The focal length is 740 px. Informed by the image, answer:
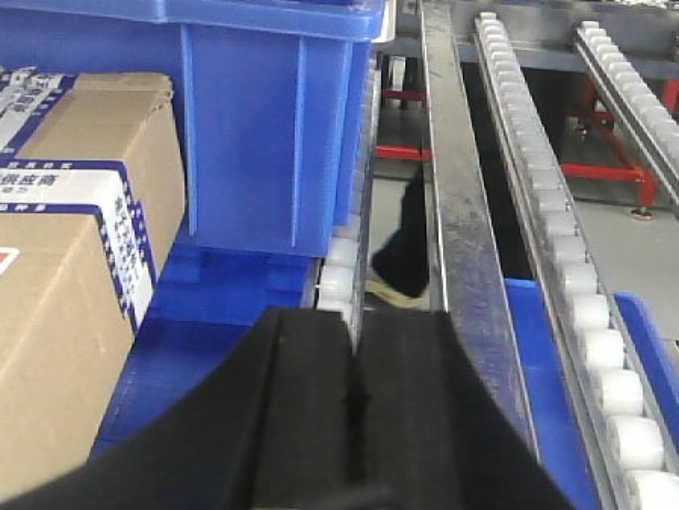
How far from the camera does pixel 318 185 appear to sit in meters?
0.45

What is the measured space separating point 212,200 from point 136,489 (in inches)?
15.53

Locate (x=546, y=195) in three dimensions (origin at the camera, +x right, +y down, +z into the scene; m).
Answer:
(0.170, -0.049, 0.613)

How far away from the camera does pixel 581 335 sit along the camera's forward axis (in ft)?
1.50

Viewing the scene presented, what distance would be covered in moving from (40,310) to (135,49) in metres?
0.18

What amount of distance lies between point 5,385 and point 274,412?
186mm

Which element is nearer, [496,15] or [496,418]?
[496,418]

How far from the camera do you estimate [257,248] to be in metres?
0.48

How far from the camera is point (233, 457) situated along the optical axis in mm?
78

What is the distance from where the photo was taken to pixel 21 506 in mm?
66

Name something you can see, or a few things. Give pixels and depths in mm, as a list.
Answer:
- big blue bin (176,53): 393 mm
- cardboard box (9,280): 277 mm

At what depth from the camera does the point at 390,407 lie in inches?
3.62

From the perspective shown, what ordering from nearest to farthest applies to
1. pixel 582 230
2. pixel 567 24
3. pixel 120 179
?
1. pixel 120 179
2. pixel 582 230
3. pixel 567 24

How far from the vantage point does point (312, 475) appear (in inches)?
3.26

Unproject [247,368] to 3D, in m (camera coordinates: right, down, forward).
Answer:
(-0.012, 0.015, 0.100)

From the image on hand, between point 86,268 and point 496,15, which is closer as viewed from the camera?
point 86,268

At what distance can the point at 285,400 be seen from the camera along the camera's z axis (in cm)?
9.5

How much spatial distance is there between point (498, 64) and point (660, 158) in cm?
24.8
